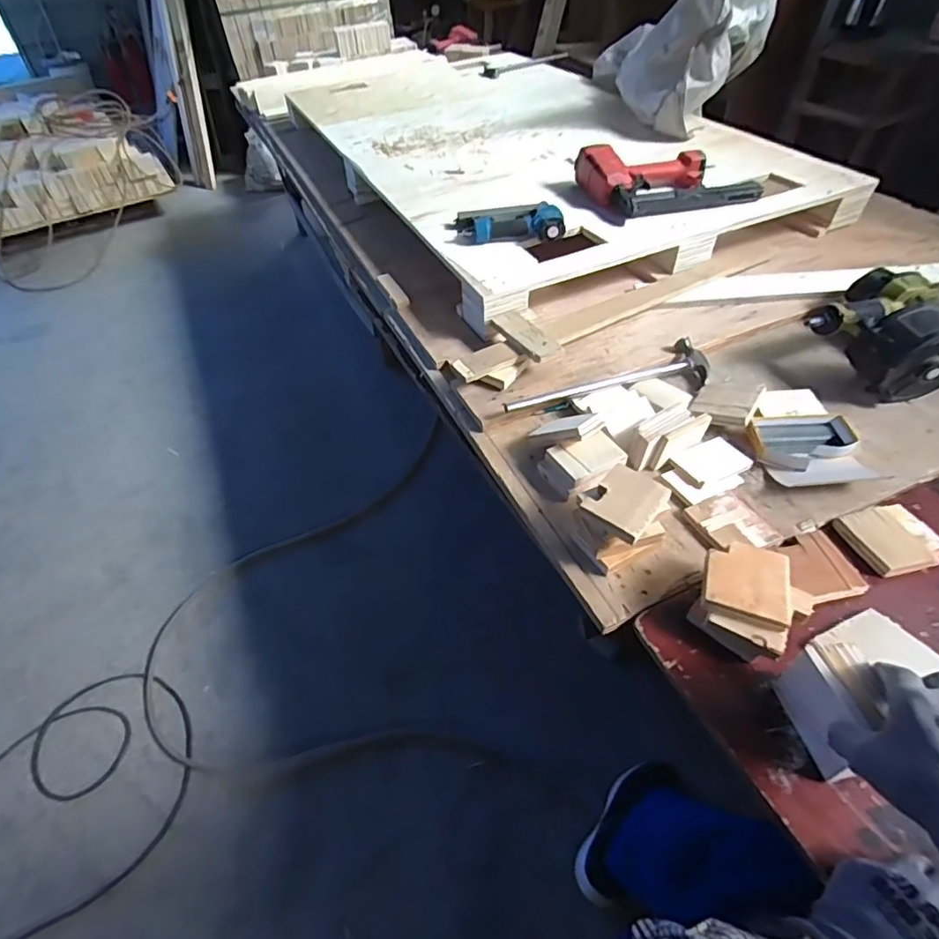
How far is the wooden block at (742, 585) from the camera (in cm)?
58.8
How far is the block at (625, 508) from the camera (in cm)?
64.7
